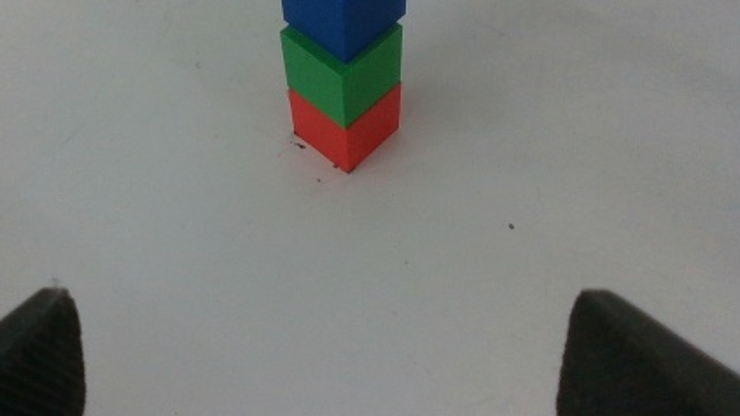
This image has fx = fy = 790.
**Left/right offset of the tower seen at (342, 35) with respect to the end effector?**
Right 2.6 cm

**How far does the hand have to reach forward to get level with the tower seen at (342, 35)?**
29.8 cm

